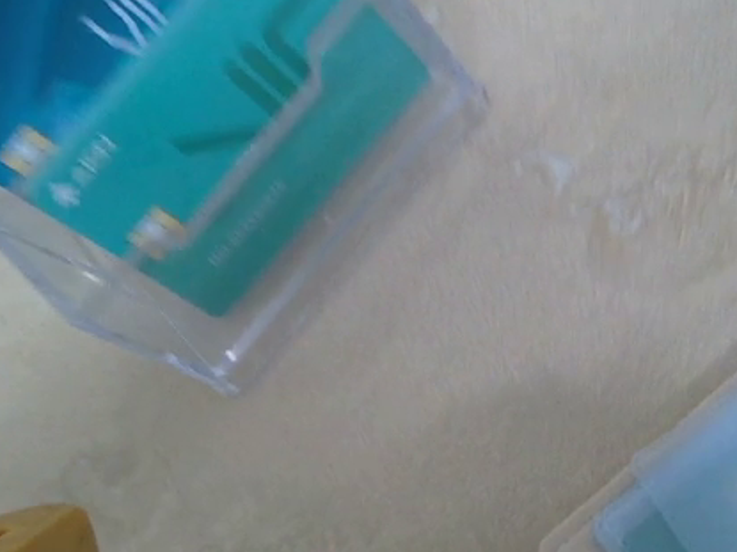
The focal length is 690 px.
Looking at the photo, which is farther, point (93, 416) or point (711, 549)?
point (93, 416)

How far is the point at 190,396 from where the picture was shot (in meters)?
0.196

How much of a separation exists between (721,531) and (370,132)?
0.395 feet

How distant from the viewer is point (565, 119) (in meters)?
0.172

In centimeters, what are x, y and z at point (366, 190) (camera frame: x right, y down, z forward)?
(0.0, -2.2, 18.3)

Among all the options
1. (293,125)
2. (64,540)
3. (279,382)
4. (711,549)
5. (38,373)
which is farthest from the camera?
(38,373)

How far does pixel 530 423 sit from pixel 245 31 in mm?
111

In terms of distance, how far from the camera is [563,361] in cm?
16.0

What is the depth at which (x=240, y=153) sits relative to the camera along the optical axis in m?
0.169

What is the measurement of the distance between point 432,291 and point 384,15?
67 mm

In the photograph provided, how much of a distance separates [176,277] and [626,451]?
113 millimetres

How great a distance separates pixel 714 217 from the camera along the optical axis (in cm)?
15.4

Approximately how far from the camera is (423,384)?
17.2cm

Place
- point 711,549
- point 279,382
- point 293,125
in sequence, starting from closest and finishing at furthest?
1. point 711,549
2. point 293,125
3. point 279,382

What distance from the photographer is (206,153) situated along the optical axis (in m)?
0.167

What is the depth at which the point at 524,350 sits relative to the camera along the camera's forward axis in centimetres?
16.4

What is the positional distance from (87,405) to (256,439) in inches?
2.23

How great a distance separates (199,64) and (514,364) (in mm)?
100

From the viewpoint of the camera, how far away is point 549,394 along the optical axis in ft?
0.524

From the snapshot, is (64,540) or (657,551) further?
(657,551)

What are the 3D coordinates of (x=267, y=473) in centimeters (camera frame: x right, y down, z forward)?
(-2.6, 5.1, 18.2)

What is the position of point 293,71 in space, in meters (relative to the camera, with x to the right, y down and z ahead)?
(-0.017, -0.048, 0.165)

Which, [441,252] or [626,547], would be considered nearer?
[626,547]
